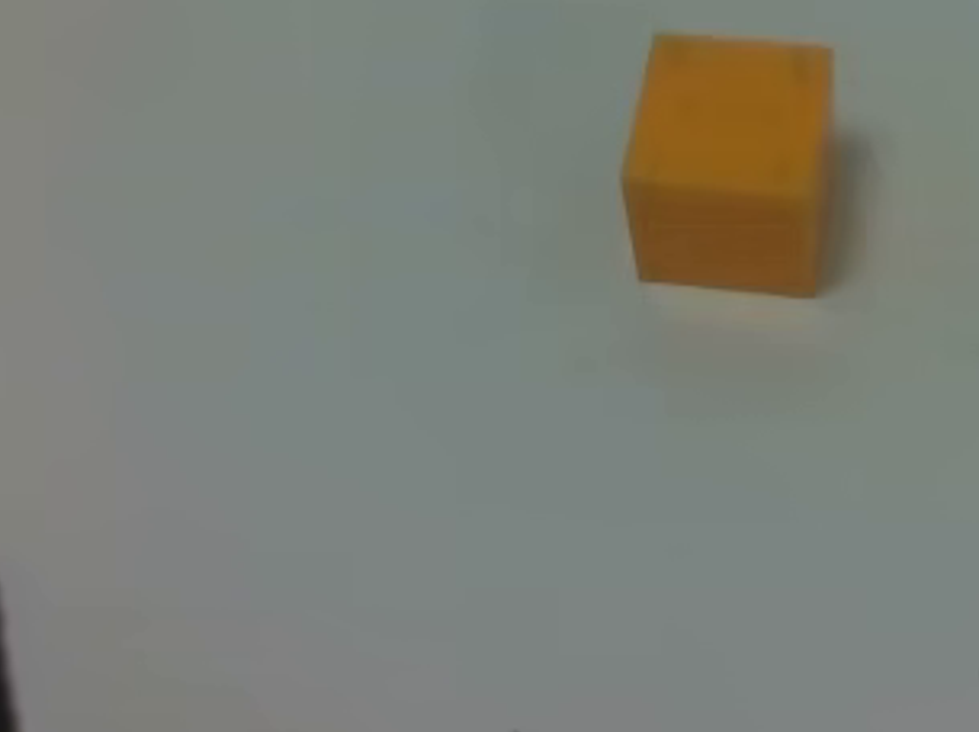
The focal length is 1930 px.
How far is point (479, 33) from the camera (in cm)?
47.0
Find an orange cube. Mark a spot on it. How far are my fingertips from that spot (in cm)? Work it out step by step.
Where the fingertips would meet: at (730, 634), depth ≈ 12.0 cm
Orange cube: at (730, 158), depth ≈ 39.0 cm
Forward = object depth - fingertip depth = 39.0 - 12.0 = 27.0 cm
Right of the fingertips ≈ 1.1 cm
Down from the fingertips ≈ -2.6 cm
Distance = √(forward² + right² + down²) = √(27.0² + 1.1² + (-2.6)²) = 27.1 cm
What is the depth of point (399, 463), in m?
0.40
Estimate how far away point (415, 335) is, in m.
0.41
